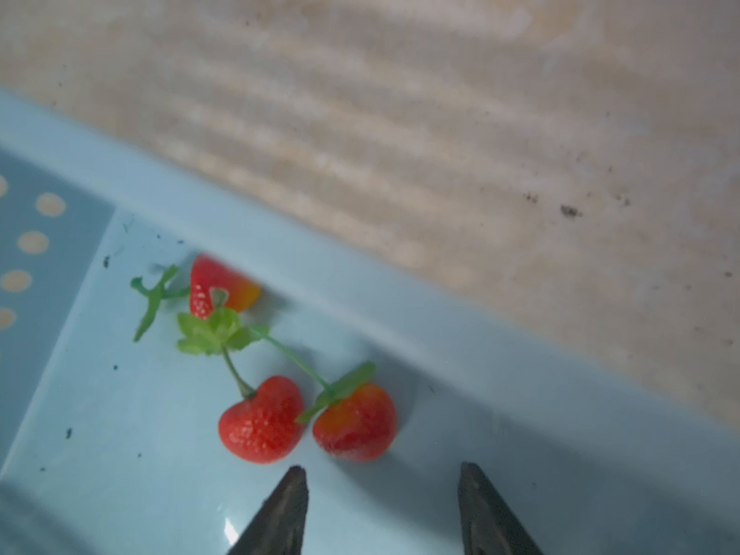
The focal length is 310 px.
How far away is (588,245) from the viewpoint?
0.09 meters

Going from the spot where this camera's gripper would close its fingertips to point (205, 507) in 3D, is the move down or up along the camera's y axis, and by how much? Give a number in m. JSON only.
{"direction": "down", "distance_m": 0.024}

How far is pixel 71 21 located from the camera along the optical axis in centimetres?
16.5

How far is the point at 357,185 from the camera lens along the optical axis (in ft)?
0.37

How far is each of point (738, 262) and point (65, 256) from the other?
0.780 feet

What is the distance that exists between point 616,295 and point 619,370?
2.0cm

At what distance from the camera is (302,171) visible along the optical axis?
0.395 feet

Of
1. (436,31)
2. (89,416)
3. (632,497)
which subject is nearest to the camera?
(632,497)

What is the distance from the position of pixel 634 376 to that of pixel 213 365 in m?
0.14

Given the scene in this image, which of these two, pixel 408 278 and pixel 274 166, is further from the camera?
pixel 274 166

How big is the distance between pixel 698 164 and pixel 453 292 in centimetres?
7.7

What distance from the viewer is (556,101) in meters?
0.10

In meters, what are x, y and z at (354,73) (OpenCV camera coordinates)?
(-0.005, -0.071, 0.119)

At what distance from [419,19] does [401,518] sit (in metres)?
0.16

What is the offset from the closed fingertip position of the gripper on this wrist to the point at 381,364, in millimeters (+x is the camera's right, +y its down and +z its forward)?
(-1, -26, 9)

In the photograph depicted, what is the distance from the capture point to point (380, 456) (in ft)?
0.32

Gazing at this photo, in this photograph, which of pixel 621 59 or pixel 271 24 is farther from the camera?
pixel 271 24

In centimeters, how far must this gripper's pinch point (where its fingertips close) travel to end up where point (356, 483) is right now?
1.4

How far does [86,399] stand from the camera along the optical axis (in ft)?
0.44

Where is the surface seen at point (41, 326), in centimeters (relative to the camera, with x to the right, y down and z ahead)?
(-13.8, 1.9, 13.8)

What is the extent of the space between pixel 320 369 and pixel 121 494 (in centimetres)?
9.5

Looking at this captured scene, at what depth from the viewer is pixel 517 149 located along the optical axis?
0.329ft

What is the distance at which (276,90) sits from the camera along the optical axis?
12.8 cm

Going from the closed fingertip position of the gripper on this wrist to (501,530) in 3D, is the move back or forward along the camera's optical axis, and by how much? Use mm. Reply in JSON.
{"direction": "back", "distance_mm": 30}

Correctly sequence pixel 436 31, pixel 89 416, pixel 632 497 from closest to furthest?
pixel 632 497, pixel 436 31, pixel 89 416

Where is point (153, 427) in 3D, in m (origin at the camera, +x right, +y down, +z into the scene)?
(-0.084, 0.054, 0.123)
